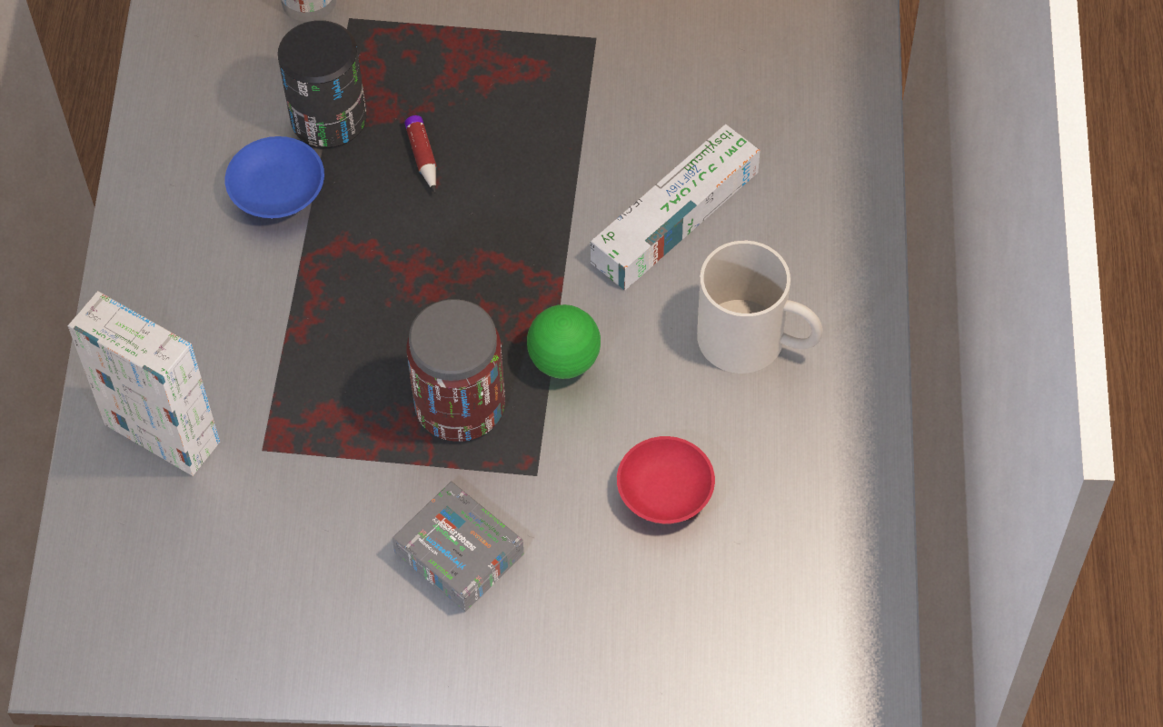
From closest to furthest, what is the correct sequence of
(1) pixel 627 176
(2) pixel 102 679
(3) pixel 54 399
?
(2) pixel 102 679 → (1) pixel 627 176 → (3) pixel 54 399

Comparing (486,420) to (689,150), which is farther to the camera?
(689,150)

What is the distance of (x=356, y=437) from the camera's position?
2.18 m

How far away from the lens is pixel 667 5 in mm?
2422

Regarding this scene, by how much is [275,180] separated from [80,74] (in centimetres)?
120.6

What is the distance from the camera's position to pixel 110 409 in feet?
7.03

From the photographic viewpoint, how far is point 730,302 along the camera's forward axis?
88.18 inches

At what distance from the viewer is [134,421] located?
213.1cm

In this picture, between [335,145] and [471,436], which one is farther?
[335,145]

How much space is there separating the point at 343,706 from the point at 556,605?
201 millimetres

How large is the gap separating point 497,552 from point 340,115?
0.48 meters

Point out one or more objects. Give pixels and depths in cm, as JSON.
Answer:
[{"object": "bowl", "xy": [665, 479], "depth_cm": 214.7}, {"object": "ball", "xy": [563, 342], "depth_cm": 215.2}]

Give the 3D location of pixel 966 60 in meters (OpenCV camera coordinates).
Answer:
(0.362, -0.285, 2.284)

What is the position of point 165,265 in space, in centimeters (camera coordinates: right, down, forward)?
(-38.9, -9.1, 227.3)

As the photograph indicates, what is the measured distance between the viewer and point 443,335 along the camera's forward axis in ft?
6.85

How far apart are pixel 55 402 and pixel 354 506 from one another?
3.141 ft

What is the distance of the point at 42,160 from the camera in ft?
9.47

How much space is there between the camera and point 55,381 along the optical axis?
2.98 meters
